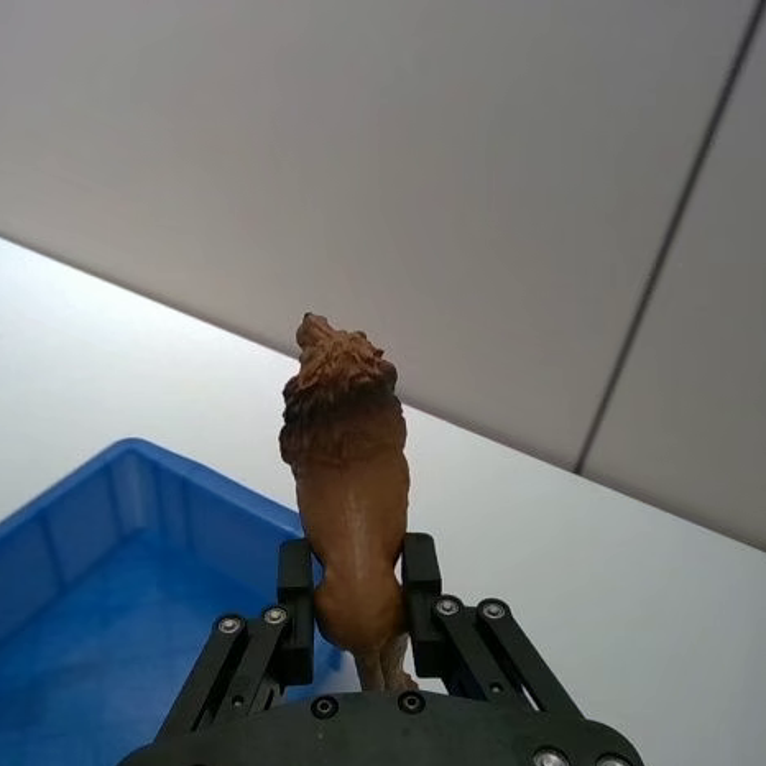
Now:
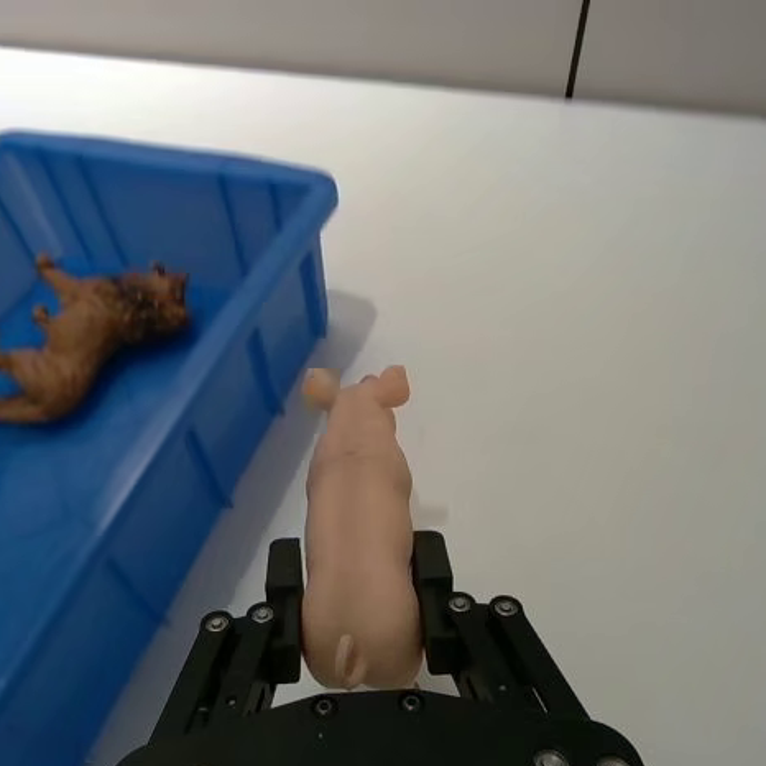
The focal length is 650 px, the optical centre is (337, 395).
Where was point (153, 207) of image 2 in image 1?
[230, 529]
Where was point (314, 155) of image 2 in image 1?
hidden
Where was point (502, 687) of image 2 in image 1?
on the gripper
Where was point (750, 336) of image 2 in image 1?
[687, 762]
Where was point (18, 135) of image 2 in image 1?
[142, 444]
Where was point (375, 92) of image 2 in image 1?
[423, 422]
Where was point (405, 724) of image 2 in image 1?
on the gripper
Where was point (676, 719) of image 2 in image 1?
out of view
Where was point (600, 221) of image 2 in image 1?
[583, 606]
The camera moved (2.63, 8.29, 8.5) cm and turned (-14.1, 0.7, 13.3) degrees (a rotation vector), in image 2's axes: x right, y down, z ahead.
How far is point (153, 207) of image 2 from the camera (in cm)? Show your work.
In image 1: (230, 529)
Lens distortion: small
Without the rotation = (230, 529) rotated by (14.1, -0.7, -13.3) degrees = (239, 390)
Parallax in y = 390 - 207 = 183 px
Pixels from centre = 390 - 395 = -5 px
Depth = (focal length * move down - pixels from centre * move ahead) / parallax = (650 * 8.29 - (-5) * 8.5) / 183 = (5388.5 - (-42.5)) / 183 = 5431 / 183 = 29.7 cm
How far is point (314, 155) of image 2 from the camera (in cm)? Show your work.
In image 1: hidden, so can't triangulate
Depth by eye ~ 40.1 cm
